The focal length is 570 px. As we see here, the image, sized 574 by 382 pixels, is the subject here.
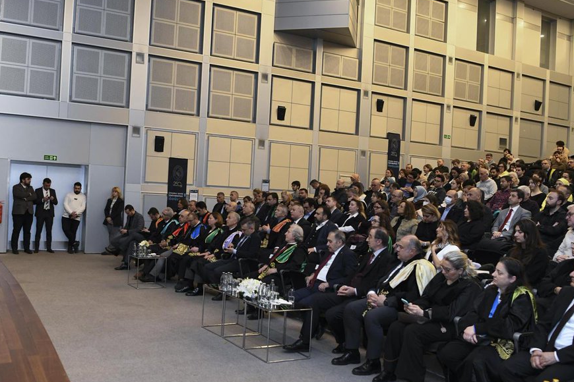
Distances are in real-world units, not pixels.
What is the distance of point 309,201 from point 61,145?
615cm

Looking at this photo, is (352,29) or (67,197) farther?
(352,29)

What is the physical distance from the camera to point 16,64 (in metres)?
11.6

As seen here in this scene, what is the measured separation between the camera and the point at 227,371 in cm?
449

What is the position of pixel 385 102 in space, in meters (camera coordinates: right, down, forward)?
(2.77, -2.51, 16.35)

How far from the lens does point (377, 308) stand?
4.84 m

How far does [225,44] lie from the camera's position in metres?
13.9

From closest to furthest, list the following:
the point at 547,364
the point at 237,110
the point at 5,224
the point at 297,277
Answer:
the point at 547,364
the point at 297,277
the point at 5,224
the point at 237,110

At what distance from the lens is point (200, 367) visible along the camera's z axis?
14.8 ft

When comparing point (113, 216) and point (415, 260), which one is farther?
point (113, 216)

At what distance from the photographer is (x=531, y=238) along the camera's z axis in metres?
5.14

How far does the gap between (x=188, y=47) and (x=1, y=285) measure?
859 centimetres

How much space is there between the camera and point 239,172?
14104 millimetres

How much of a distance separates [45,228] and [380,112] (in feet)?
30.9

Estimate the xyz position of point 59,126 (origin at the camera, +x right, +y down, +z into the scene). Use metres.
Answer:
(-4.97, -1.41, 12.08)

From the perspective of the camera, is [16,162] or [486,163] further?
[486,163]

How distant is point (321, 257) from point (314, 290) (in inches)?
46.1

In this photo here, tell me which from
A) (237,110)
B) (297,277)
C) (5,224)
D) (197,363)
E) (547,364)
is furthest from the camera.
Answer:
(237,110)

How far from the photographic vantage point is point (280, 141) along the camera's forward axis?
48.0 ft

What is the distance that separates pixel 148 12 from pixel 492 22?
11241mm

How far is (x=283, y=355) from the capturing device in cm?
509

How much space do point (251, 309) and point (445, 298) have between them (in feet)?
9.90

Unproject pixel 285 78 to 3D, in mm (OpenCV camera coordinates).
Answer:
(-55, -2895, 14706)
